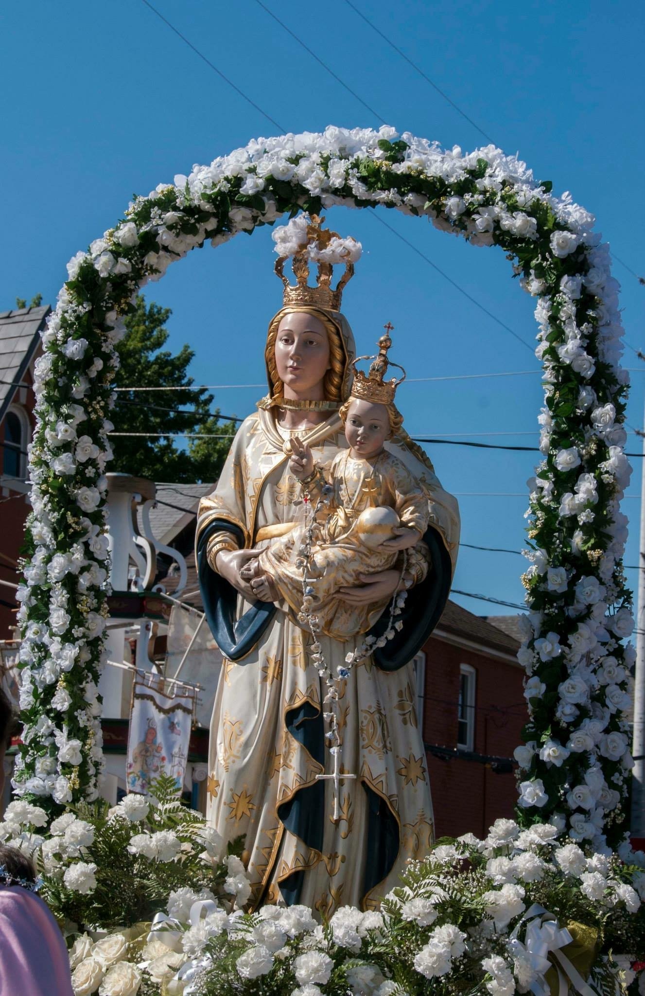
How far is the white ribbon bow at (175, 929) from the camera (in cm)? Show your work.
Endpoints: (210, 898), (167, 947)
Actual size ~ 27.8 cm
Size in the image = sqrt((210 - 167)**2 + (947 - 898)**2) = 65 px
Focal length ~ 1350 px
Depth = focal length * actual size / size in the image = 1350 * 27.8 / 65 = 577.4 cm
